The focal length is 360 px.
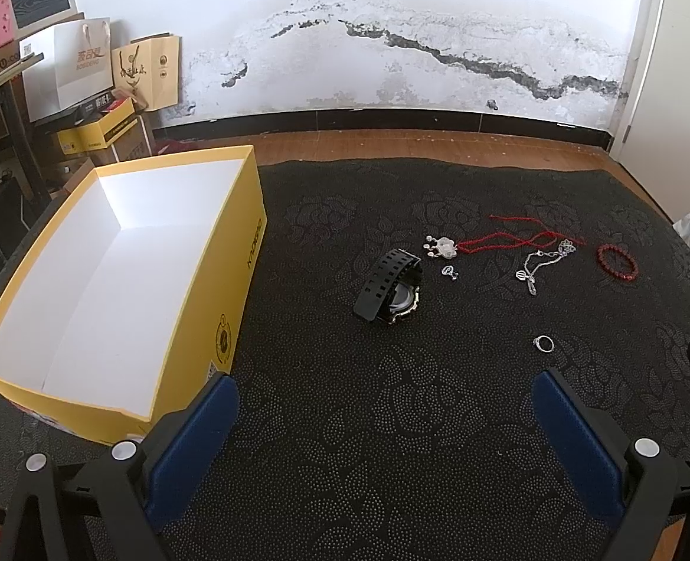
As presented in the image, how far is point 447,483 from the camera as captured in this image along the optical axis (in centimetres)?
23.8

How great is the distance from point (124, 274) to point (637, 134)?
2105 mm

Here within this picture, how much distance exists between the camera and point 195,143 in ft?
4.97

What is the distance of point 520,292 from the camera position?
1.187 ft

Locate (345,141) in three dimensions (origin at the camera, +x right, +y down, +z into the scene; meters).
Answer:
(-0.006, -0.630, 1.562)

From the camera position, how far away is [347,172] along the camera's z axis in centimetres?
53.0

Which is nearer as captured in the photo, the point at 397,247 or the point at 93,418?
the point at 93,418

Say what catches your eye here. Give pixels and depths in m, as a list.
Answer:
- yellow cardboard box [103, 295]: 0.376 m

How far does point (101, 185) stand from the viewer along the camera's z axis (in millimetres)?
403

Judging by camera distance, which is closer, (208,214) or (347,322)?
(347,322)

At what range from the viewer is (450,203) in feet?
1.55

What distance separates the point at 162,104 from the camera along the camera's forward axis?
1.35 meters

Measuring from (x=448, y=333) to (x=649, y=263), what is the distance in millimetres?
346

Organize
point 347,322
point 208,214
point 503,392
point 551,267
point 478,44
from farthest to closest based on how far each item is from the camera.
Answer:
point 478,44 → point 208,214 → point 551,267 → point 347,322 → point 503,392

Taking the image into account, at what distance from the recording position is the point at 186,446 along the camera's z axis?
0.263ft

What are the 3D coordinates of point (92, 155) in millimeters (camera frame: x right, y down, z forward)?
(-1007, -475, 1108)

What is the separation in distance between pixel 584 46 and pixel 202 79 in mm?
1876

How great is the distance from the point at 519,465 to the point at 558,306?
0.615ft
